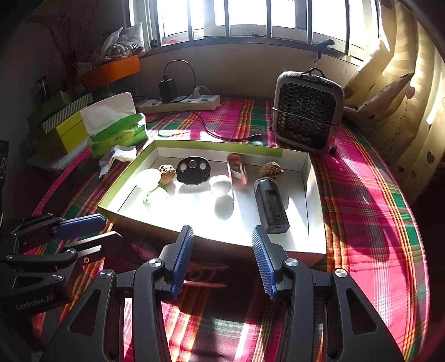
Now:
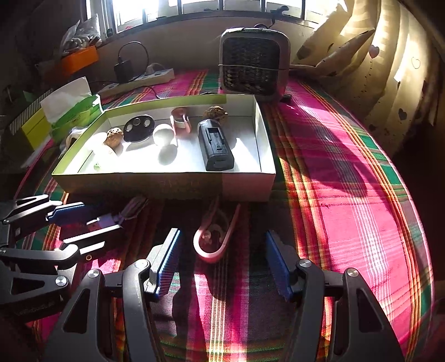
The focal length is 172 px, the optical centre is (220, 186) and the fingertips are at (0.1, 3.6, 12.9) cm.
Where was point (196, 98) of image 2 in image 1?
[251, 147]
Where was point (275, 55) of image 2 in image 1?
[330, 110]
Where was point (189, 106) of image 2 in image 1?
[245, 154]
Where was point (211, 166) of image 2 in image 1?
[269, 231]
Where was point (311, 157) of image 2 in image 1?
[349, 223]
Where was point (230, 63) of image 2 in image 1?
[286, 110]
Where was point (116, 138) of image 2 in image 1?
[169, 177]
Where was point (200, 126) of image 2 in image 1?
[258, 184]
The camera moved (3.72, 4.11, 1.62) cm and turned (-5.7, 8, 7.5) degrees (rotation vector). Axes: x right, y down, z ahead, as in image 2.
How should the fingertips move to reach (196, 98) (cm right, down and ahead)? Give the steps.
Match in image 1: (251, 147)
Lens distortion: too large to triangulate
Depth ~ 20.8 cm
Right of the camera ~ -3.3 cm
Down from the camera ~ -11.8 cm
Offset = (right, down, depth) - fingertips = (-3.3, -11.8, 20.8) - (0.1, 3.6, 12.9) = (-3.4, -15.4, 7.9) cm
Between the fingers? no
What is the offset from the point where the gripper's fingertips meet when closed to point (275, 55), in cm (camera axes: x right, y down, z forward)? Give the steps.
Match in image 1: (330, 110)
Lens distortion: too large to triangulate
Depth ~ 18.9 cm
Right of the camera ~ 8.1 cm
Down from the camera ~ -19.4 cm
Offset = (right, down, depth) - fingertips = (8.1, -19.4, 18.9) - (0.1, 3.6, 12.9) = (8.0, -23.0, 6.0) cm
Between the fingers? no
